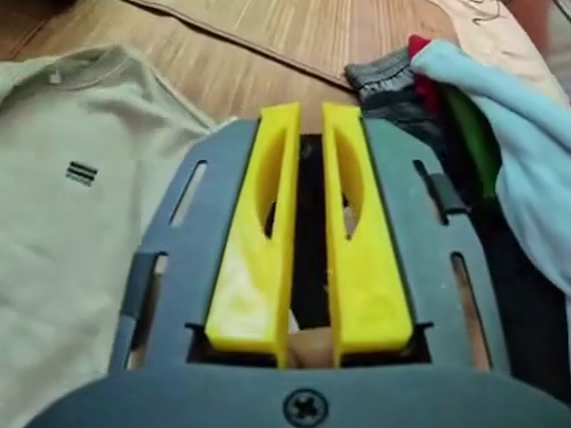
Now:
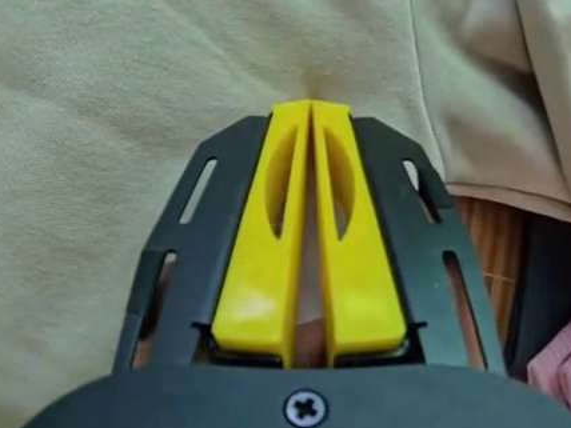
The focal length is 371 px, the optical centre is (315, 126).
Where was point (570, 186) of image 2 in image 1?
hidden
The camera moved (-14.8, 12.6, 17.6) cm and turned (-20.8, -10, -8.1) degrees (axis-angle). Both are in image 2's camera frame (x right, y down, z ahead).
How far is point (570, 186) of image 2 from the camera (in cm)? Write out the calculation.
Same point in image 1: hidden, so can't triangulate
Estimated depth ≈ 17.4 cm
